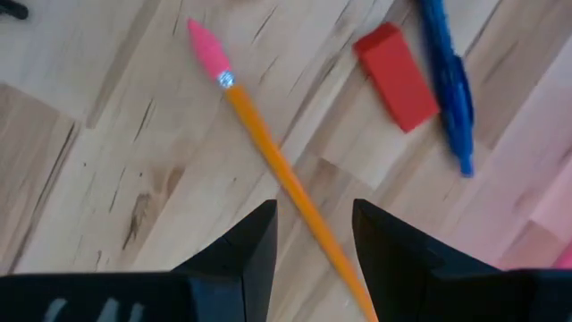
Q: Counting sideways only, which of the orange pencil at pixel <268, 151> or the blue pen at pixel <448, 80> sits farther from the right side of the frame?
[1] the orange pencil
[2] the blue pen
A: [1] the orange pencil
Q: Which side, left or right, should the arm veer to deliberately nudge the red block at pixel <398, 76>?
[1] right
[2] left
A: [1] right
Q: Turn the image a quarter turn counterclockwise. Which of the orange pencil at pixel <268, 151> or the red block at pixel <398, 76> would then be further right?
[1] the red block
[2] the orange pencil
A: [2] the orange pencil
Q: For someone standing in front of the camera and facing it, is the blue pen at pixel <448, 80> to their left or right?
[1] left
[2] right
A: [1] left
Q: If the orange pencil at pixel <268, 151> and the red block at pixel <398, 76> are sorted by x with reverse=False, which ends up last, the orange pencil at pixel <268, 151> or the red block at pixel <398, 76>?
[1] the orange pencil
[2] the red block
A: [2] the red block
